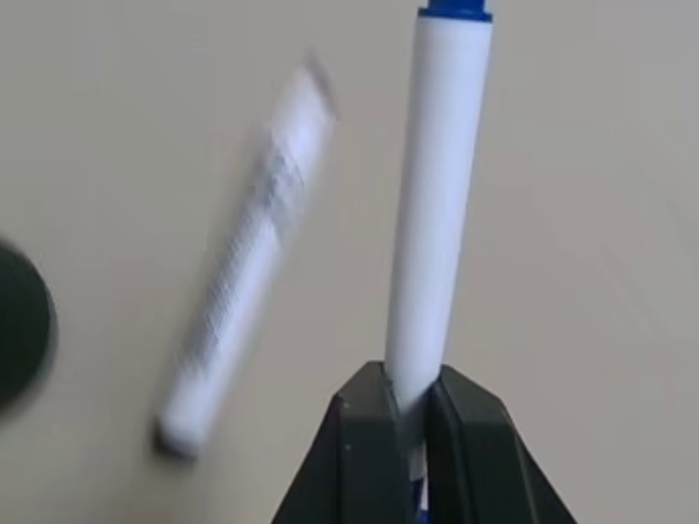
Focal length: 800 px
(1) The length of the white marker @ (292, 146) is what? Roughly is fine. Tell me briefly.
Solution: Probably 121 mm.
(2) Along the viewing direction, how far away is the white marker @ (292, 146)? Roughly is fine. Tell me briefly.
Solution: About 226 mm.
